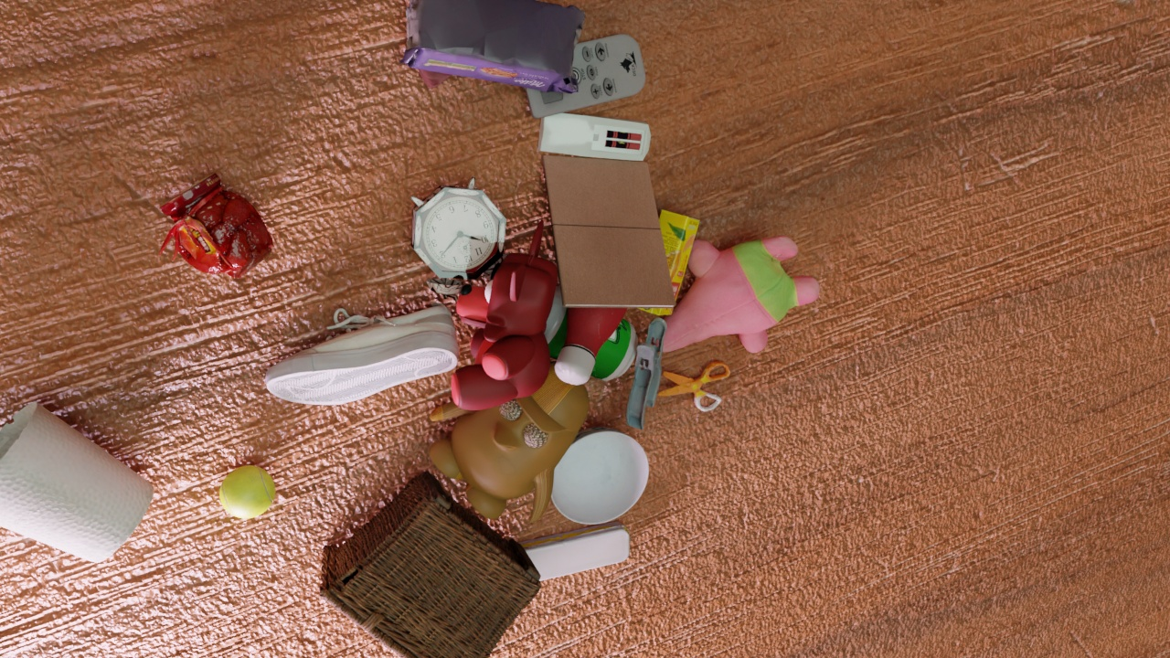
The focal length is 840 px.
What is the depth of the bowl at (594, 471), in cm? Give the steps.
Endpoints: (553, 477), (648, 477)
Actual span ≈ 13.4 cm
Span in pixels = 648 - 553 = 95 px
Distance from the camera = focal length × actual span / span in pixels = 840 × 13.4 / 95 = 118.5 cm
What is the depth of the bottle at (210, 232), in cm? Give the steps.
Endpoints: (180, 194), (244, 273)
Actual span ≈ 11.3 cm
Span in pixels = √((244 - 180)² + (273 - 194)²) = 102 px
Distance from the camera = focal length × actual span / span in pixels = 840 × 11.3 / 102 = 93.1 cm
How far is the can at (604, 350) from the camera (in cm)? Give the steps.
Endpoints: (559, 289), (623, 374)
Actual span ≈ 14.0 cm
Span in pixels = √((623 - 559)² + (374 - 289)²) = 106 px
Distance from the camera = focal length × actual span / span in pixels = 840 × 14.0 / 106 = 110.9 cm
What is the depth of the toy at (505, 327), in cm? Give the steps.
Endpoints: (540, 222), (523, 398)
Actual span ≈ 20.5 cm
Span in pixels = √((540 - 523)² + (398 - 222)²) = 177 px
Distance from the camera = focal length × actual span / span in pixels = 840 × 20.5 / 177 = 97.3 cm
